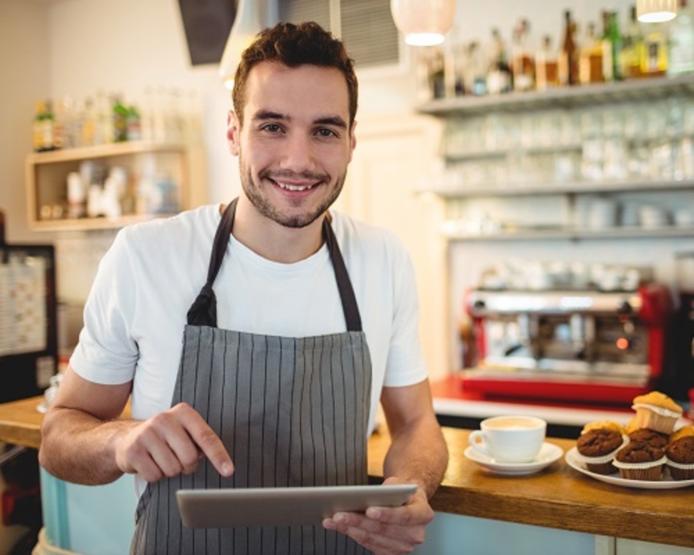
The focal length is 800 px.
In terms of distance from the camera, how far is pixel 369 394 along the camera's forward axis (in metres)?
1.73

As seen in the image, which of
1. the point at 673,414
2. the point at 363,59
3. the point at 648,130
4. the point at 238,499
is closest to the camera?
the point at 238,499

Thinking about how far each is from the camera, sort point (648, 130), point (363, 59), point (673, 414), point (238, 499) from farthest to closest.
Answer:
point (363, 59) > point (648, 130) > point (673, 414) > point (238, 499)

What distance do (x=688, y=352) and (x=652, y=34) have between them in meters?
1.50

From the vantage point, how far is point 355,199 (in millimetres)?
4988

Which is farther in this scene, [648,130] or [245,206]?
[648,130]

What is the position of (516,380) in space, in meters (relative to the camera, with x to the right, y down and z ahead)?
(0.78, 0.47, 3.68)

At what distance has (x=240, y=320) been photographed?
1651mm

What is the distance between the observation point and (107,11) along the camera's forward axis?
604 cm

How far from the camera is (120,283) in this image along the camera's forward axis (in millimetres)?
1605

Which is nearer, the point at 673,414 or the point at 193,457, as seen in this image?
the point at 193,457

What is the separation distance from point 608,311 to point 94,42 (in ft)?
14.7

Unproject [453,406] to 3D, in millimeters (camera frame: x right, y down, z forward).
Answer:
(490, 597, 3699)

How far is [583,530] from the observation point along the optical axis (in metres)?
1.54

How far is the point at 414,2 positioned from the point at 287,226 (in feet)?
2.60

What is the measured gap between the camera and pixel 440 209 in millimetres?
4484

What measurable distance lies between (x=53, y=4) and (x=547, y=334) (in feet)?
15.7

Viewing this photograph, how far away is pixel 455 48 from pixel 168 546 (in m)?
3.31

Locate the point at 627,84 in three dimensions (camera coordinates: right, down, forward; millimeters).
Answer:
(1280, -880, 3656)

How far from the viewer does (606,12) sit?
12.7 ft

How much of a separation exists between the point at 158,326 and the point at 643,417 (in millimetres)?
1033

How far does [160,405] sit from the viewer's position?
160 centimetres

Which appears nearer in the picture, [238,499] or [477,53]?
[238,499]
